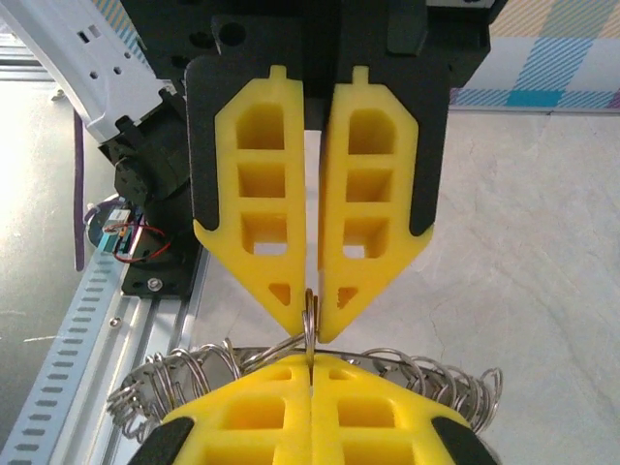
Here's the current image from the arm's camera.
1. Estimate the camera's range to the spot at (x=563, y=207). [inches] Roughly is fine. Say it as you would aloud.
eighteen inches
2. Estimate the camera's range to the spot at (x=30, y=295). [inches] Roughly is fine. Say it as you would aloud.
fifteen inches
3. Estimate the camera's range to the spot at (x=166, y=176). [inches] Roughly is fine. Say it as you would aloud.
thirteen inches
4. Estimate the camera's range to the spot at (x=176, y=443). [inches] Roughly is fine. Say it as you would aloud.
two inches
